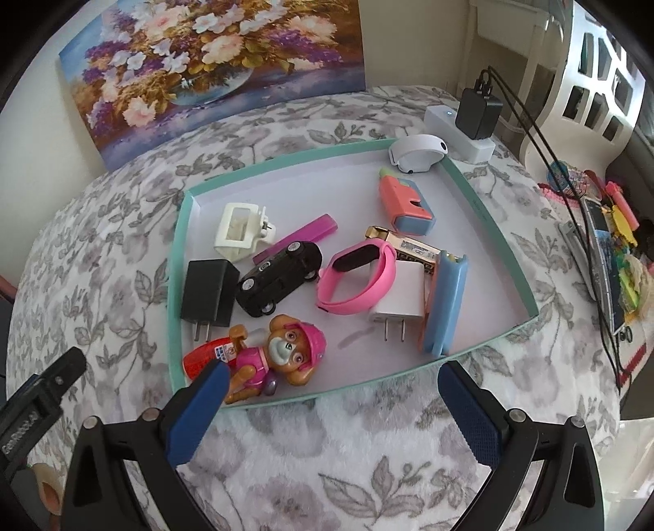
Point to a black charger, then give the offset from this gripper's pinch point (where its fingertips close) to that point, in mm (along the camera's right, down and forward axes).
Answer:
[208,292], offset (-98, -33, 53)

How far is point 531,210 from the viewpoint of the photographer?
233 mm

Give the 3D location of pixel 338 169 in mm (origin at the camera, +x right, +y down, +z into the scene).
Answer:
(8, -135, 264)

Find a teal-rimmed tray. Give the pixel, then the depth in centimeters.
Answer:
(179, 261), 20.9 centimeters

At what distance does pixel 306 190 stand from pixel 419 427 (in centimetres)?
24.8

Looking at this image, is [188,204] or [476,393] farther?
[188,204]

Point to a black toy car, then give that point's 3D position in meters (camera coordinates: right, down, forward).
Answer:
(278, 277), at (-0.039, -0.007, 0.184)

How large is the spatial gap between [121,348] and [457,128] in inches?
19.69

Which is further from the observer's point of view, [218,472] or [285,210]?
[285,210]

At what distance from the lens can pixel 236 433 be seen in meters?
0.163

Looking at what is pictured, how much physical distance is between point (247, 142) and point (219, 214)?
148mm

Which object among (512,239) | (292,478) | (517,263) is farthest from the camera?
(512,239)

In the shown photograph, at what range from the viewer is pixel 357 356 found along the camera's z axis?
182mm

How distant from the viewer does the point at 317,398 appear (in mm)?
173

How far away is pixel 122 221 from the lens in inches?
11.06

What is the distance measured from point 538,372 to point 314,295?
0.217 metres

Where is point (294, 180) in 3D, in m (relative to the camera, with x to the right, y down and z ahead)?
(-0.042, -0.121, 0.263)

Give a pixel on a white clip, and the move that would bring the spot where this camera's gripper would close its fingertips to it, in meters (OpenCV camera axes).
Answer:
(239, 231), offset (-0.083, -0.087, 0.080)

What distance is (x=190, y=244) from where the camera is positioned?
23.2 centimetres

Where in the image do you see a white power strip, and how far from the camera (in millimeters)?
(451, 134), 275 millimeters

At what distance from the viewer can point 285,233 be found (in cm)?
23.3

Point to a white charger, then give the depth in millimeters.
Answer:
(399, 310), 166 millimeters

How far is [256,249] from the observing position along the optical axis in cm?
22.0
